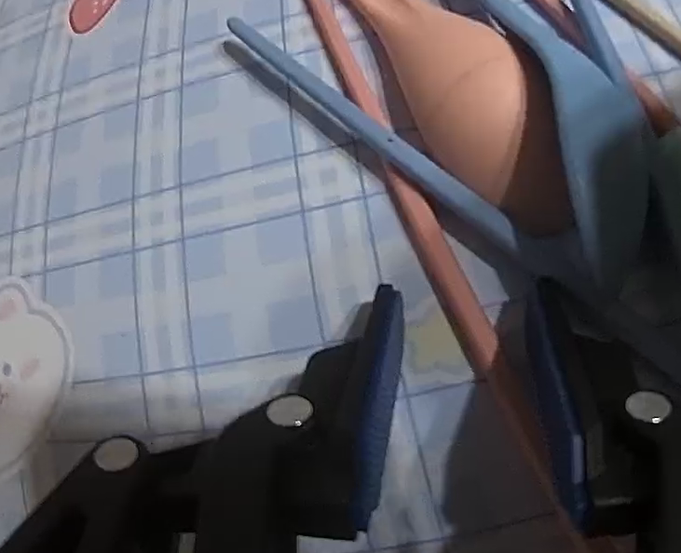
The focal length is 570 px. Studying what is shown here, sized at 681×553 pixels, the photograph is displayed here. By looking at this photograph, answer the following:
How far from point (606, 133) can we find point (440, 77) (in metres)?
0.04

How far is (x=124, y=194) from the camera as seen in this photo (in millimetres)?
163

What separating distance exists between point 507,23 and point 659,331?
8.8cm

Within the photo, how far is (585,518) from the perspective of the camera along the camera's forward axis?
0.07 meters

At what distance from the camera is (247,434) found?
7.8 cm

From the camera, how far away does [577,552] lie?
0.363ft

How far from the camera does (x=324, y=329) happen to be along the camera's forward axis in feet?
0.45

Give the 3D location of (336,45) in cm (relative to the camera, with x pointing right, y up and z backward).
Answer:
(-0.3, 6.5, -15.5)

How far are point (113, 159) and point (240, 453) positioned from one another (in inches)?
4.86

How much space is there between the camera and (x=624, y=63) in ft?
0.45

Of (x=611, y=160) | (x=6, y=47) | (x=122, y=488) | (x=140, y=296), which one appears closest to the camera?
(x=122, y=488)

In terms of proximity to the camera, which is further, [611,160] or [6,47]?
[6,47]

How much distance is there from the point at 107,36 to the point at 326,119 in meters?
0.10

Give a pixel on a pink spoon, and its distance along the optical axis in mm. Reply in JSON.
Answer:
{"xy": [462, 77], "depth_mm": 127}

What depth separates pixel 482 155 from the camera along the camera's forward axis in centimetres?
12.5

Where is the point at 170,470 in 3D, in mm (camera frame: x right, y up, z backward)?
(-25, -29, -78)

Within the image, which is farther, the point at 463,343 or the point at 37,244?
the point at 37,244

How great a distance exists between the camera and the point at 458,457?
12.3cm
